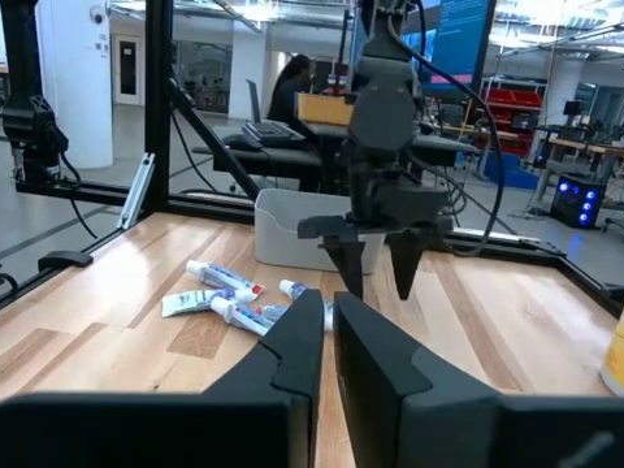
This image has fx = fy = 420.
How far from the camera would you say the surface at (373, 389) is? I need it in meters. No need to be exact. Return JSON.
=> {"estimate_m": 0.07}
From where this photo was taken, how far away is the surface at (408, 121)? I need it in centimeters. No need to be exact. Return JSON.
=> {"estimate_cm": 40}
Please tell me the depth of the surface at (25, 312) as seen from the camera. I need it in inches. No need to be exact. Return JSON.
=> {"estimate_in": 16}
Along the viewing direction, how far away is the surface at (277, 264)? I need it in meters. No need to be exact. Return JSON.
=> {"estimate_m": 0.62}
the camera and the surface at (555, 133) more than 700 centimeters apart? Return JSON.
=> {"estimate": false}
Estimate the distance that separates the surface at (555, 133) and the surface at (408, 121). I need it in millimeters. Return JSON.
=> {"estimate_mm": 4918}
